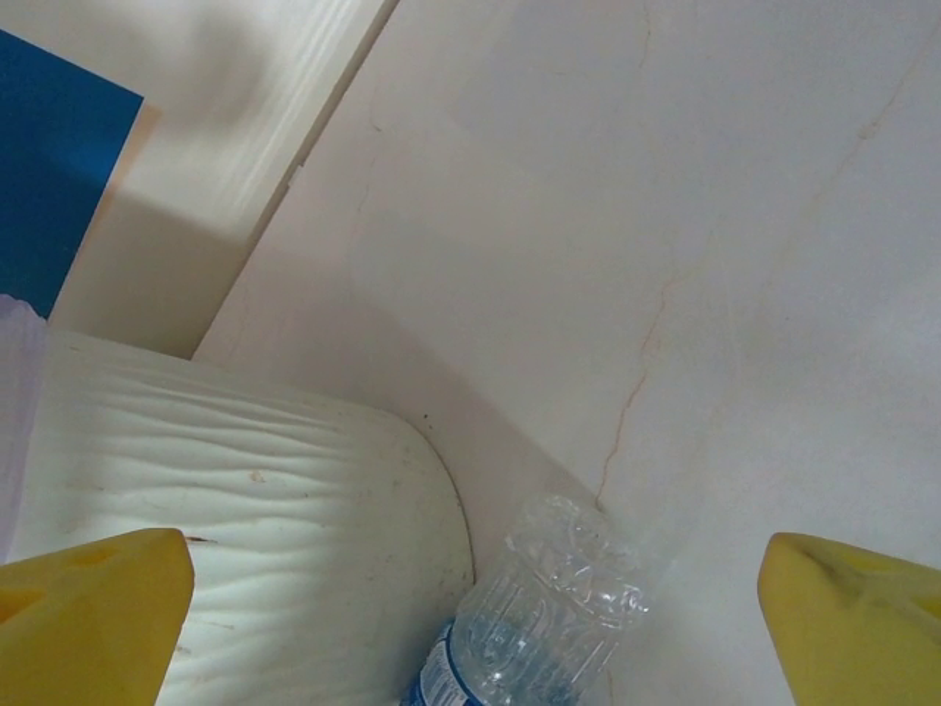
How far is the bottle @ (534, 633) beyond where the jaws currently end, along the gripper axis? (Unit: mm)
73 mm.
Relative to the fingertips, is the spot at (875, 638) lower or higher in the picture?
Lower.
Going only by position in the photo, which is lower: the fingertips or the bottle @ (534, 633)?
The bottle @ (534, 633).
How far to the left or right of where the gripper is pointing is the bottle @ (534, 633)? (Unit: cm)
Right by 2.2 cm.
